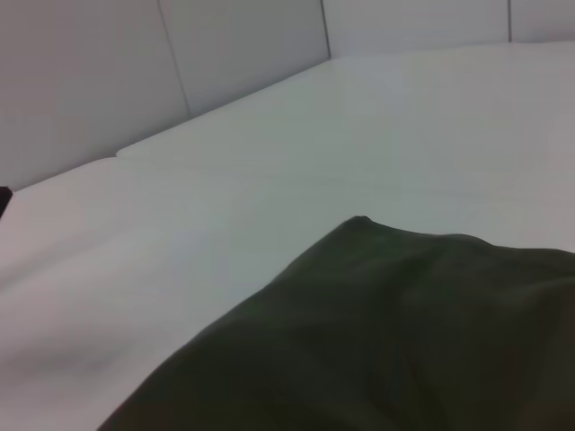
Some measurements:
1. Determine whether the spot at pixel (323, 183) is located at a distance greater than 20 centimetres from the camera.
Yes
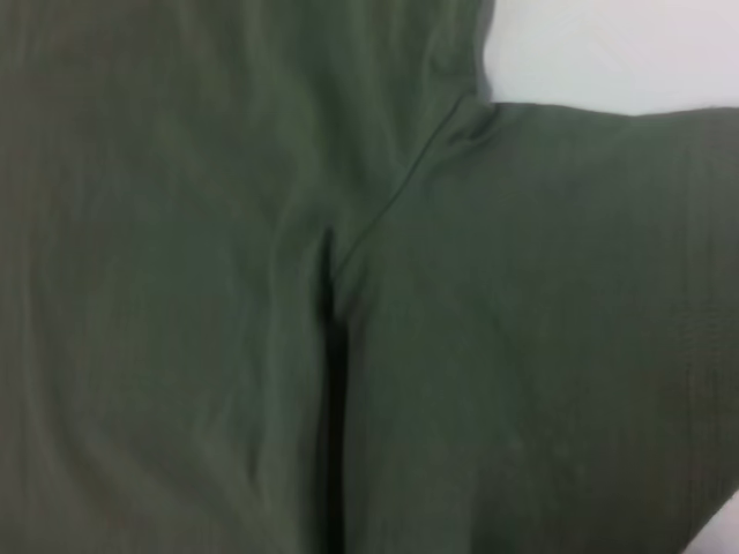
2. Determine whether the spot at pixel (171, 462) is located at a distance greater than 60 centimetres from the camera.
No
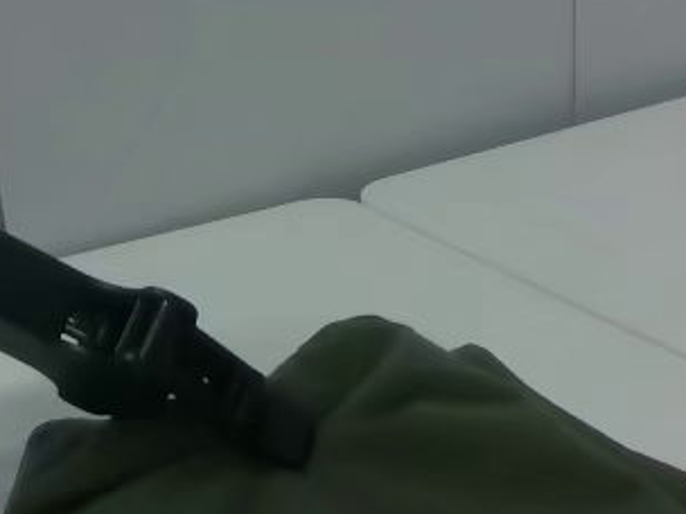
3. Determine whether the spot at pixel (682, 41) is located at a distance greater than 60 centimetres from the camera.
Yes
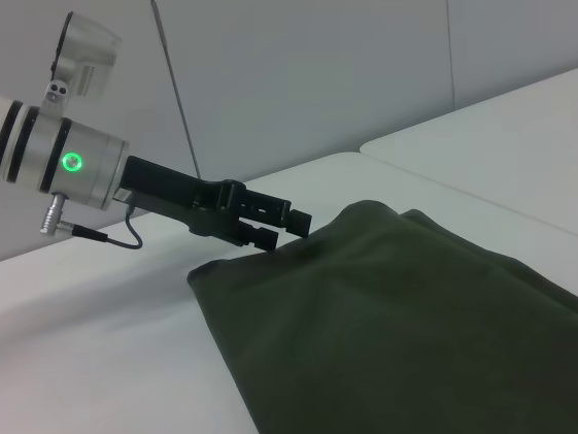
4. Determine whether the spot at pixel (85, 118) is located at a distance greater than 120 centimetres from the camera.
No
